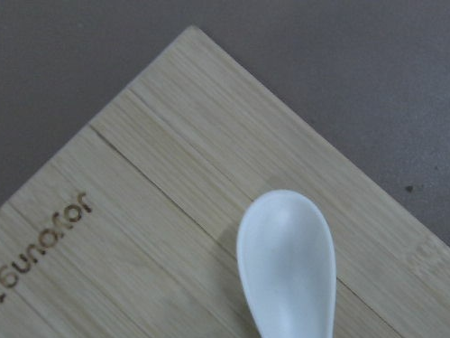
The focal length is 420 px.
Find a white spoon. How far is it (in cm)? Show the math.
Pixel: (285, 250)
Endpoints: (251, 311), (334, 311)
Size in the image = 334 - 251 = 83 px
Physical size ~ 3.1 cm
Depth = focal length * physical size / size in the image = 420 * 3.1 / 83 = 15.7 cm
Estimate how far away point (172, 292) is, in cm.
16.6
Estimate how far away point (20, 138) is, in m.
0.185
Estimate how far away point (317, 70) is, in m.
0.199
